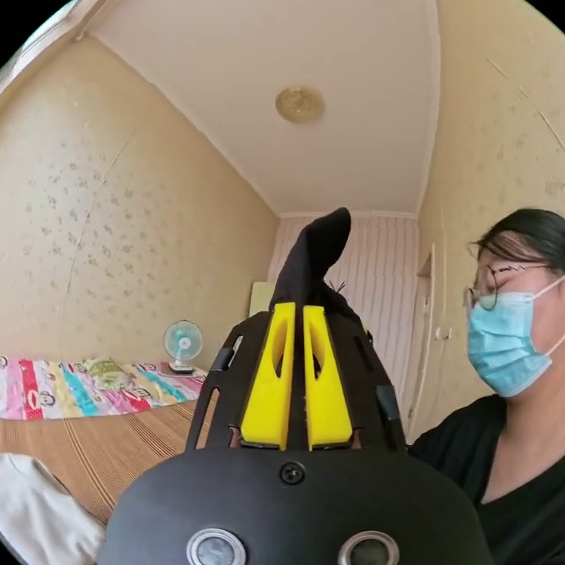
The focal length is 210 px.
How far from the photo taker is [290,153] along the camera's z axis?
3.022m

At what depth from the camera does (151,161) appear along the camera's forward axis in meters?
2.101

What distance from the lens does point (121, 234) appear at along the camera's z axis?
193.4cm

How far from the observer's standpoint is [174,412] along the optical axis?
1.299m

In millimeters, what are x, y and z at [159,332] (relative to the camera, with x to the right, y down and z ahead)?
(-1568, 583, 2405)

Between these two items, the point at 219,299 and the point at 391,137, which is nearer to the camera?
the point at 391,137

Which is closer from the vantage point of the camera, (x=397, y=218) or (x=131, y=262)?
(x=131, y=262)

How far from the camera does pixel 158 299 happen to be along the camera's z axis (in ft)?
7.861

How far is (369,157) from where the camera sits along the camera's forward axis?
2.712 m

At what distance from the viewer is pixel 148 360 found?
7.337 feet

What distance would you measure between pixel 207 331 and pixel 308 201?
122.51 inches

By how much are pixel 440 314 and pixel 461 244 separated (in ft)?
2.706

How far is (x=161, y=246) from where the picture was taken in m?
2.405

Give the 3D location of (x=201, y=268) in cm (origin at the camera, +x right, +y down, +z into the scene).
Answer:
(-119.1, -21.4, 301.1)

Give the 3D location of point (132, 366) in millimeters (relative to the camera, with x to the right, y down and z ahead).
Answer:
(-1681, 863, 1902)

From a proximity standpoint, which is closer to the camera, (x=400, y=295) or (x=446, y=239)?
(x=446, y=239)

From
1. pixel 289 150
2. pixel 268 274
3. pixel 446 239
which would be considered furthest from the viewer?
pixel 268 274

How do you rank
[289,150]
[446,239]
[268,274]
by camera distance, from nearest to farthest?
[446,239] < [289,150] < [268,274]

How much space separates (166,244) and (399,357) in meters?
4.018

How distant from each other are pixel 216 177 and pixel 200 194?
481 millimetres

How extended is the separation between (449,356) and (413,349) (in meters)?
2.033

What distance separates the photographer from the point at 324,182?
355.0cm

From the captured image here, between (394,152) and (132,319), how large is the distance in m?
3.973
